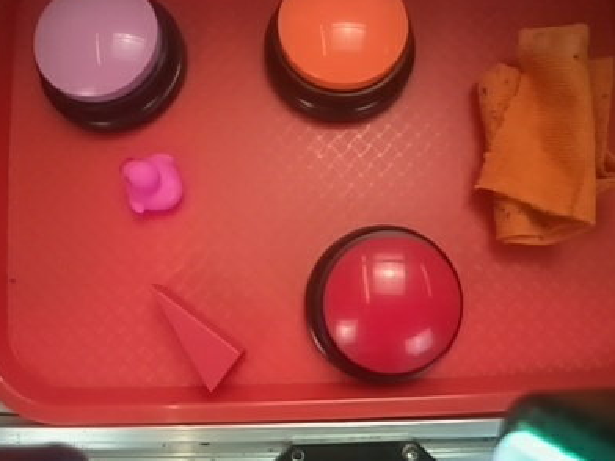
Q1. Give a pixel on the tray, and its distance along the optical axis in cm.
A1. column 36, row 362, 28.4 cm

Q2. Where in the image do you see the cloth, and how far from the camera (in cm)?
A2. column 546, row 135, 28.2 cm

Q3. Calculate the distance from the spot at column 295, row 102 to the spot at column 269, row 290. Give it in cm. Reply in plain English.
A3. Around 10.8 cm.

